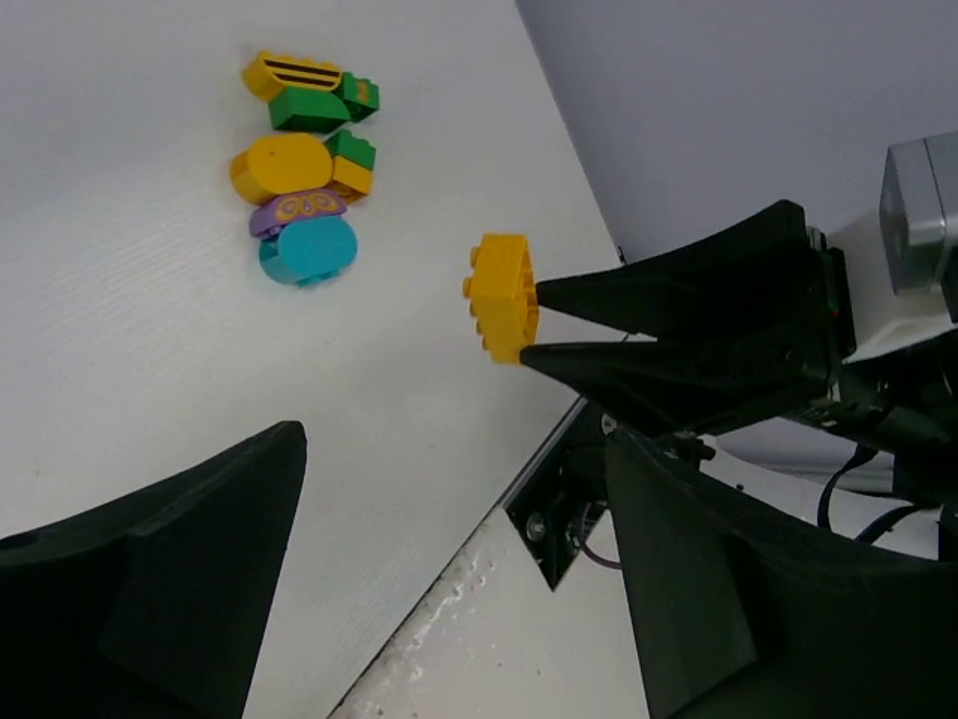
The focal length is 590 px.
Which direction, right or left, in the image should the purple lego at pixel (307, 202) be carried to place it onto the small yellow plastic brick at pixel (500, 288)?
Answer:
Right.
If the two were slid sideways, each keeping its distance from the camera, until they overlapped in the picture, which of the small yellow plastic brick at pixel (500, 288) or the purple lego at pixel (307, 202) would be partly hidden?
Answer:
The purple lego.
If one person said the purple lego at pixel (307, 202) is left of the small yellow plastic brick at pixel (500, 288) and another said the small yellow plastic brick at pixel (500, 288) is left of the purple lego at pixel (307, 202), which claim would be right, the second claim or the first claim?
Answer:
The first claim.
